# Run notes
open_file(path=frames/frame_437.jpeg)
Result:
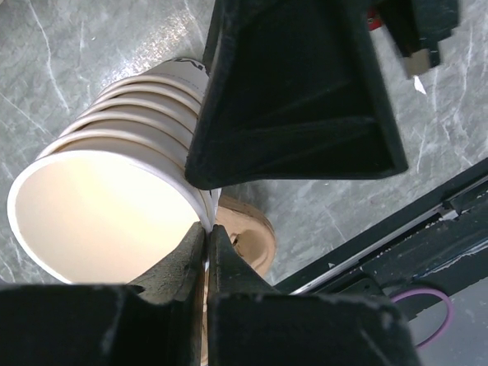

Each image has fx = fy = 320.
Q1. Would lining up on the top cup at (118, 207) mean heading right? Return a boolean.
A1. false

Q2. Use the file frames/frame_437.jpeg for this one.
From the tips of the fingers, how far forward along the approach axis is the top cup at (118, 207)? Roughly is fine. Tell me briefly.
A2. Looks like 1 in.

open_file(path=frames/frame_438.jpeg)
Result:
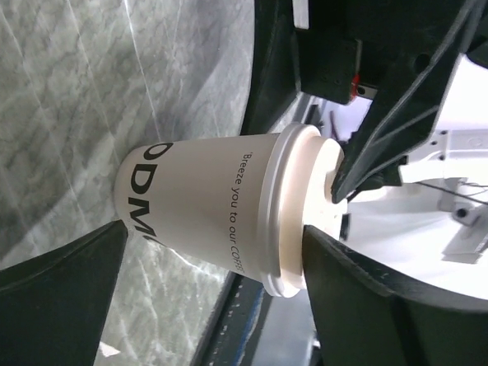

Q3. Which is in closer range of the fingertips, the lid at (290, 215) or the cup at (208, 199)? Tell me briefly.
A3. Closer one's the cup.

